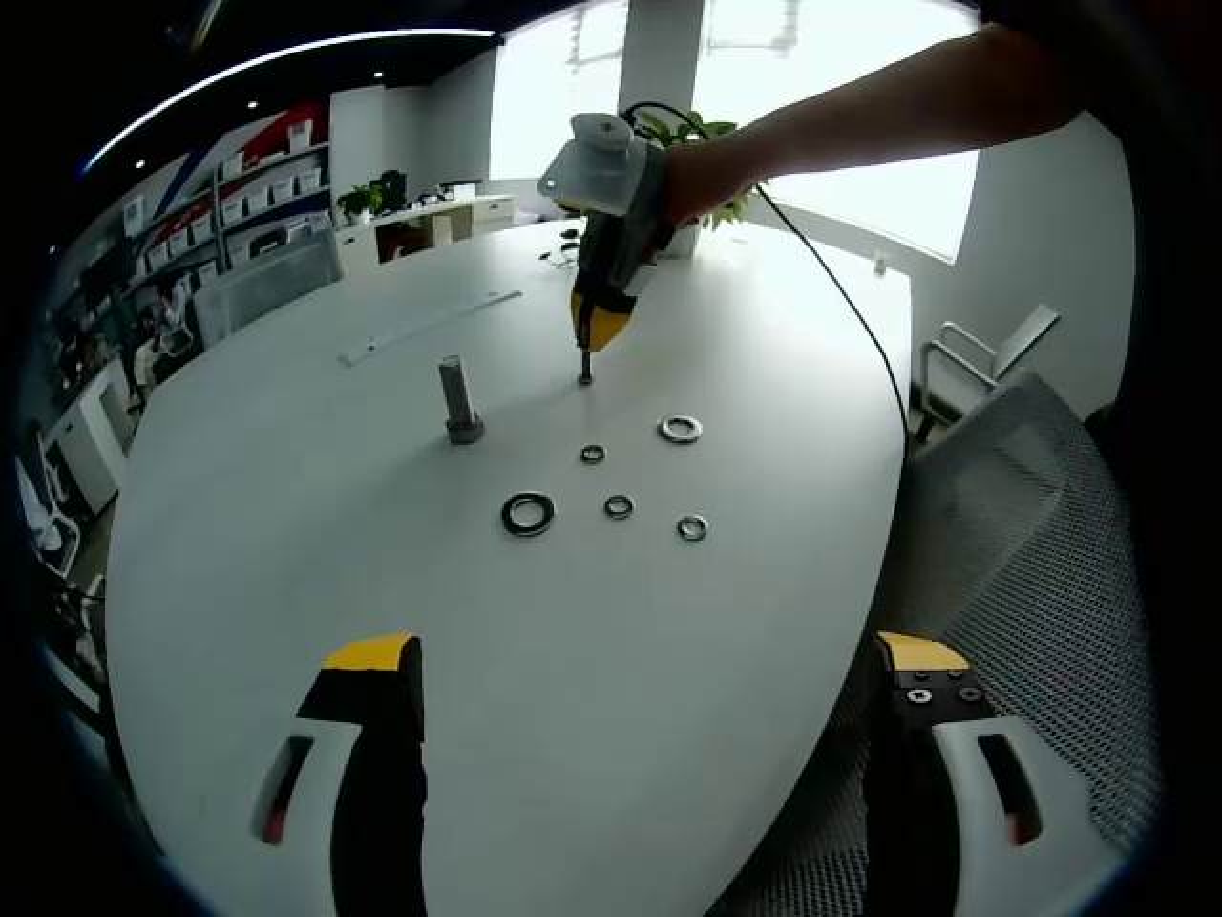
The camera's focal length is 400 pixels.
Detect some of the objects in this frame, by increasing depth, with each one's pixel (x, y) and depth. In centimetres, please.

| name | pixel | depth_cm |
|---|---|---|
| metal washer | [694, 526] | 25.0 |
| large metal bolt | [463, 425] | 29.0 |
| metal washer | [665, 426] | 32.5 |
| green potted plant | [650, 127] | 63.9 |
| white chair | [953, 396] | 107.1 |

